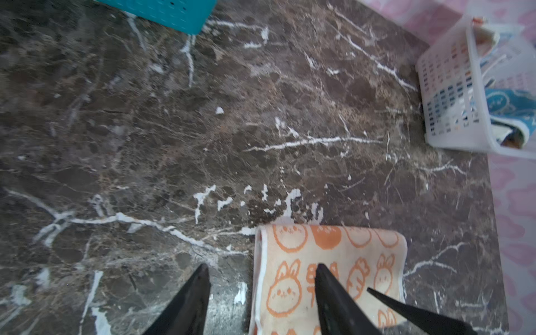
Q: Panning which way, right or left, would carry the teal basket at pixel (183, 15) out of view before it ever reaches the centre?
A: right
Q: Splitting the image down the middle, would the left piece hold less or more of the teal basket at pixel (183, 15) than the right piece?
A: more
